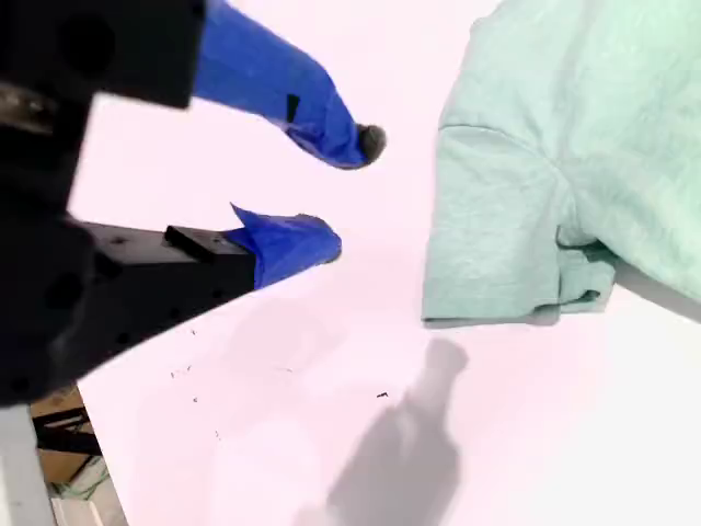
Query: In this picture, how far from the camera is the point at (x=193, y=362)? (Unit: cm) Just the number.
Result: 21.7
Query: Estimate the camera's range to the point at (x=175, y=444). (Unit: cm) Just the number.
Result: 20.2
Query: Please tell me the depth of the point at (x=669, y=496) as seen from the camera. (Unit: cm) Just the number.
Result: 10.7
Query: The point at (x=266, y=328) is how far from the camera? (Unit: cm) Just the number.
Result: 20.0
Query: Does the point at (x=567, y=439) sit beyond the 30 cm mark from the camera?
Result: no
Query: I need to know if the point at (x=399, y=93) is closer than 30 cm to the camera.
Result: yes
